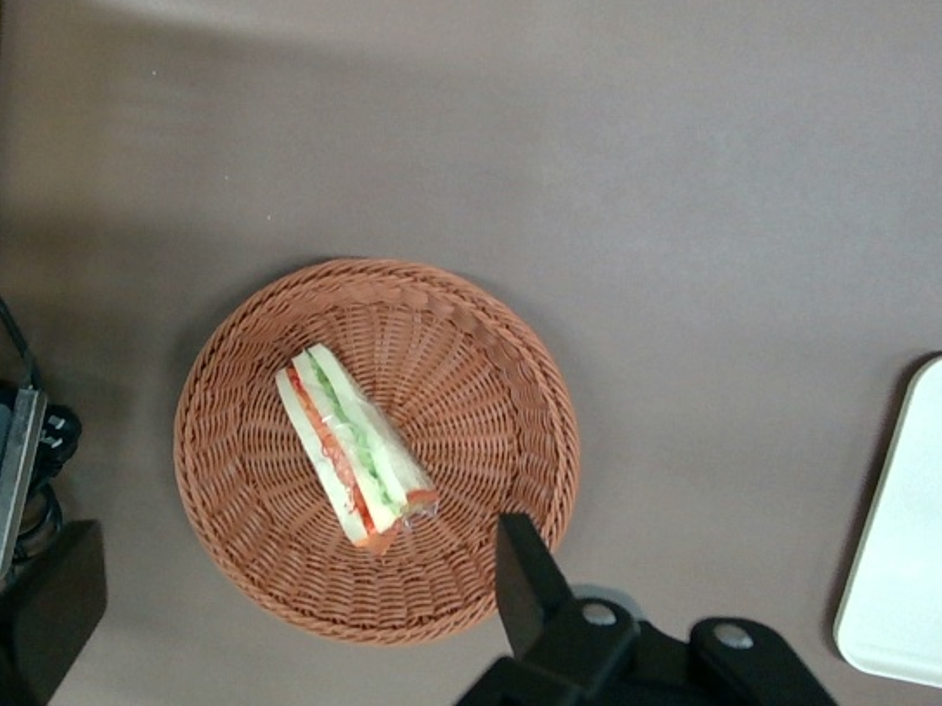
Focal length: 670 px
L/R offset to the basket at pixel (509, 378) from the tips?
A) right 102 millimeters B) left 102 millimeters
A) right 102 millimeters

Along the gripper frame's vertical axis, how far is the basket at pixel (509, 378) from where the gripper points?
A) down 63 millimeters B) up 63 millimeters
A) down 63 millimeters

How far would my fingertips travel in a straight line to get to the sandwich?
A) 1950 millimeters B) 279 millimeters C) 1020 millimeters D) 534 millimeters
B) 279 millimeters

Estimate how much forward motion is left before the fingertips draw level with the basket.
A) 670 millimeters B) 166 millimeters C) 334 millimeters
C) 334 millimeters

